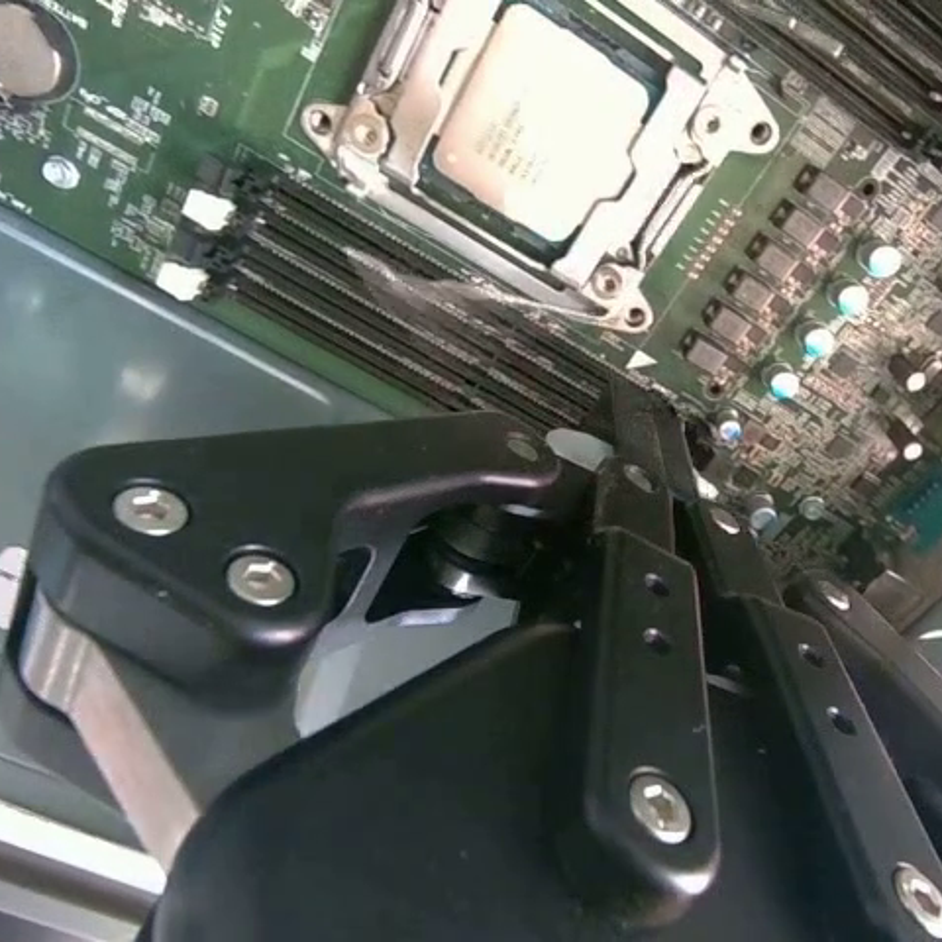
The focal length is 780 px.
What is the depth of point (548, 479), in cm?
10.9
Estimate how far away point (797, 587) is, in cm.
11.8
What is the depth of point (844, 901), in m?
0.064
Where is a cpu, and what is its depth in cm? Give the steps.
Position in the image: (526, 128)
Opposite edges: (495, 209), (594, 48)
Size in the image = sqrt((594 - 495)**2 + (209 - 48)**2) = 189 px
Physical size ~ 4.4 cm
Depth = focal length * physical size / size in the image = 780 * 4.4 / 189 = 18.2 cm
